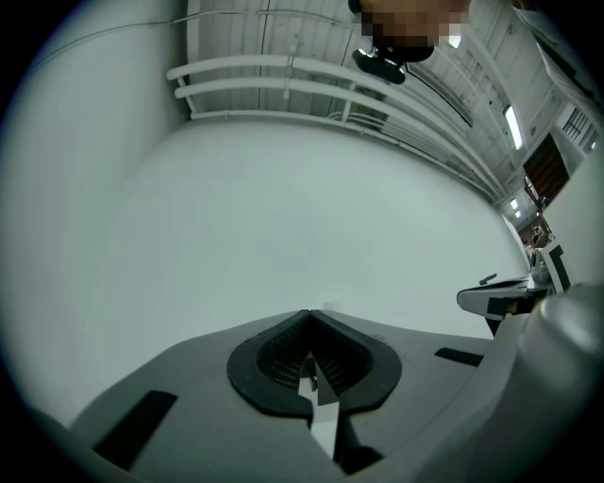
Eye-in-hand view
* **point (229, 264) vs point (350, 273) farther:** point (350, 273)
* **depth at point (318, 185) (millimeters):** 652
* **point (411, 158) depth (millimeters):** 1128
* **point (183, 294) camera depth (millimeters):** 332
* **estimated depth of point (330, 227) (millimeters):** 541
